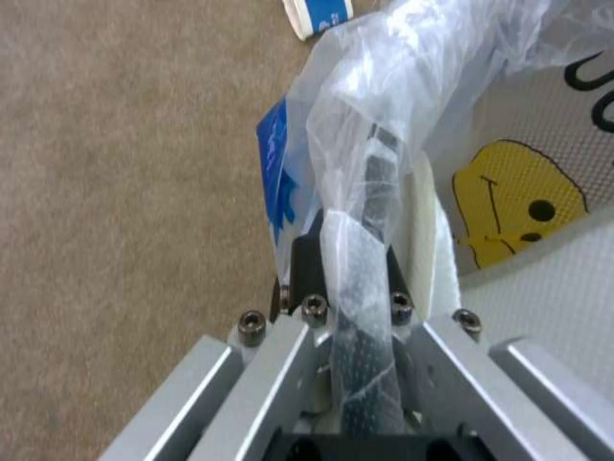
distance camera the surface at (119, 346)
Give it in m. Seen from the camera, the surface at (119, 346) lies at a depth of 0.356 meters.
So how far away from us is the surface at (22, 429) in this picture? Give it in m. From where the picture was taken, the surface at (22, 429) is about 0.320 meters away.
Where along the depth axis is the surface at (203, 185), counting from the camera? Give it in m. From the viewpoint of this photo, the surface at (203, 185) is 0.429 meters away.
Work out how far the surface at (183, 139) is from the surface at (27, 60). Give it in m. A string stretched from the surface at (183, 139) to the surface at (27, 60) would measure 0.242 meters.
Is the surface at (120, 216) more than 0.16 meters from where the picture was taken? yes
